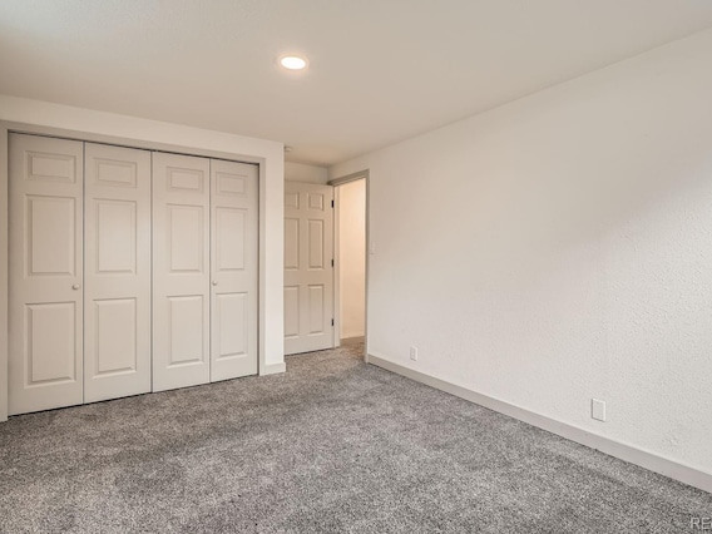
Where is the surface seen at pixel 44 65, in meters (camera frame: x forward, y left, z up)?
(2.47, 1.82, 1.18)

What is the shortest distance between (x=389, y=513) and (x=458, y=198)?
92.8 inches

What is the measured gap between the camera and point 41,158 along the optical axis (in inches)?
121

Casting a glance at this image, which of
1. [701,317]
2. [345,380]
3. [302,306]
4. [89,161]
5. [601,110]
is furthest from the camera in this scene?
[302,306]

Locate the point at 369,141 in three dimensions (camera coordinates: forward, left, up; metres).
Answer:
(3.95, -0.13, 1.21)

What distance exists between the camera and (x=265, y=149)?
3979 mm

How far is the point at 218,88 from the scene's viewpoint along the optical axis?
109 inches

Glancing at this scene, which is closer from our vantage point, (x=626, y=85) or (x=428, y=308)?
(x=626, y=85)

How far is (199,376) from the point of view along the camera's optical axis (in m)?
3.75

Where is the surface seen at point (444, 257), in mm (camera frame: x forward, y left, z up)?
(3490, -757, 81)

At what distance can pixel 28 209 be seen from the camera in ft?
9.98

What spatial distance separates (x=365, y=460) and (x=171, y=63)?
99.5 inches

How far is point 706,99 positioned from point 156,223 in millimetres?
3758

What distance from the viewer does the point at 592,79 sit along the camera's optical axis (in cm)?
243

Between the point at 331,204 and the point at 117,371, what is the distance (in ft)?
9.32

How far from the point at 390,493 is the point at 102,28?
2.67 m

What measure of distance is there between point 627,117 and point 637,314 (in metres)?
1.10

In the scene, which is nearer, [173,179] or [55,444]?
[55,444]

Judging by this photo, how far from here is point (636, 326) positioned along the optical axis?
7.35 ft

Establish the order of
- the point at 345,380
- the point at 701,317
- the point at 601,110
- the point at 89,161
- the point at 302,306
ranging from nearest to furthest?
1. the point at 701,317
2. the point at 601,110
3. the point at 89,161
4. the point at 345,380
5. the point at 302,306

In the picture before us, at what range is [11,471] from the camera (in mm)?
2238

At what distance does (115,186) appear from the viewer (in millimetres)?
3349
